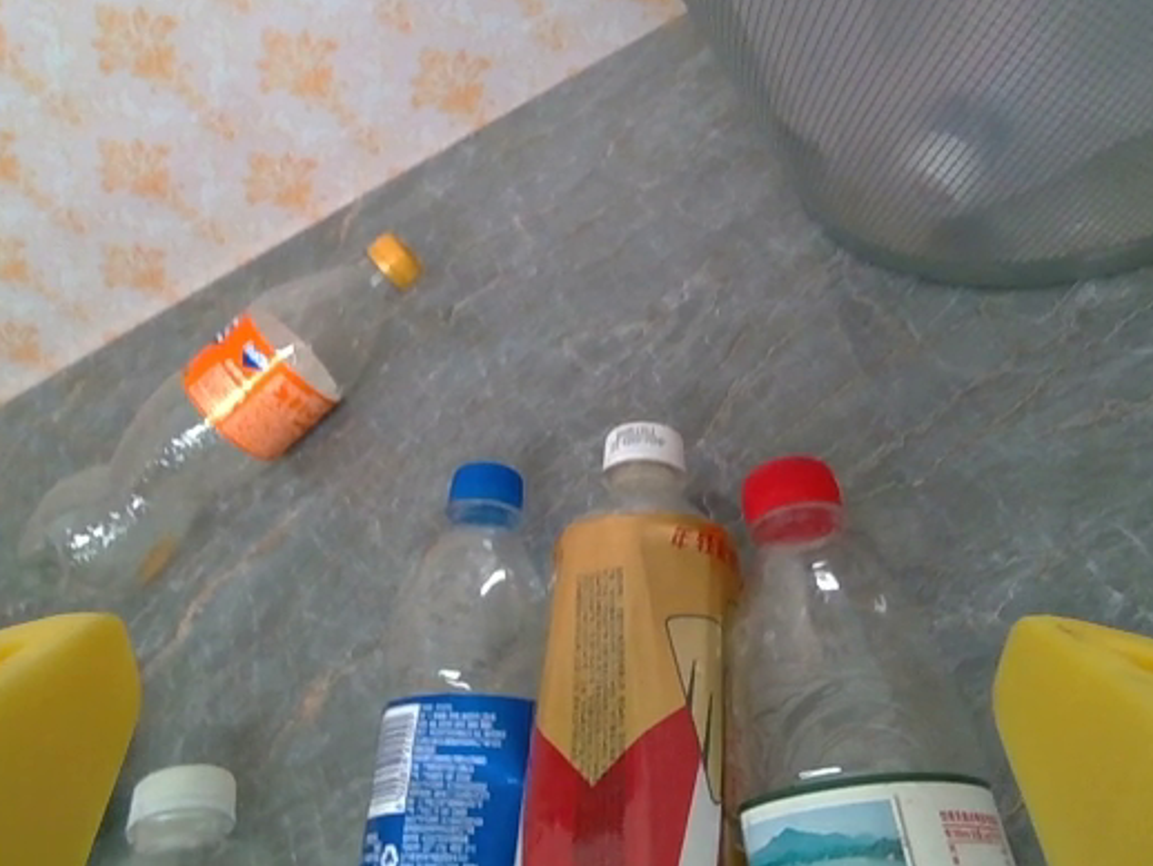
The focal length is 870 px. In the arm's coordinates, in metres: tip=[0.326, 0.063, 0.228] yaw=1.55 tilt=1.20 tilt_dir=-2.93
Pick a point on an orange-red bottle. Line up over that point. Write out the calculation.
Orange-red bottle: at (633, 693)
Going straight down, the gripper lands at: (910, 854)
Offset right in the image: about -0.066 m
Offset up in the image: about 0.045 m
Image right, in the arm's axes = (cos(yaw), sin(yaw)) = (cos(1.55), sin(1.55)) = (0.021, 1.000)
Image up, in the arm's axes = (-sin(yaw), cos(yaw)) = (-1.000, 0.021)
Move = offset right * image right + offset up * image up = -0.066 * (0.021, 1.000) + 0.045 * (-1.000, 0.021) = (-0.046, -0.065) m
New position = tip + move = (0.326, 0.063) + (-0.046, -0.065) = (0.280, -0.002) m
Distance to move = sqrt((-0.046)^2 + (-0.065)^2) = 0.080 m
Already lined up (within 0.02 m)? 0.080 >= 0.02, so no
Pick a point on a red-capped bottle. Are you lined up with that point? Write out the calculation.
Red-capped bottle: at (833, 671)
Going straight down, the gripper lands at: (910, 854)
Offset right in the image: about -0.013 m
Offset up in the image: about 0.047 m
Image right, in the arm's axes = (cos(yaw), sin(yaw)) = (cos(1.55), sin(1.55)) = (0.021, 1.000)
Image up, in the arm's axes = (-sin(yaw), cos(yaw)) = (-1.000, 0.021)
Move = offset right * image right + offset up * image up = -0.013 * (0.021, 1.000) + 0.047 * (-1.000, 0.021) = (-0.047, -0.012) m
New position = tip + move = (0.326, 0.063) + (-0.047, -0.012) = (0.279, 0.051) m
Distance to move = sqrt((-0.047)^2 + (-0.012)^2) = 0.049 m
Lined up (within 0.02 m)? 0.049 >= 0.02, so no
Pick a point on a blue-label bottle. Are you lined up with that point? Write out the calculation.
Blue-label bottle: at (455, 715)
Going straight down, the gripper lands at: (910, 854)
Offset right in the image: about -0.136 m
Offset up in the image: about 0.051 m
Image right, in the arm's axes = (cos(yaw), sin(yaw)) = (cos(1.55), sin(1.55)) = (0.021, 1.000)
Image up, in the arm's axes = (-sin(yaw), cos(yaw)) = (-1.000, 0.021)
Move = offset right * image right + offset up * image up = -0.136 * (0.021, 1.000) + 0.051 * (-1.000, 0.021) = (-0.054, -0.135) m
New position = tip + move = (0.326, 0.063) + (-0.054, -0.135) = (0.272, -0.072) m
Distance to move = sqrt((-0.054)^2 + (-0.135)^2) = 0.145 m
Lined up (within 0.02 m)? 0.145 >= 0.02, so no
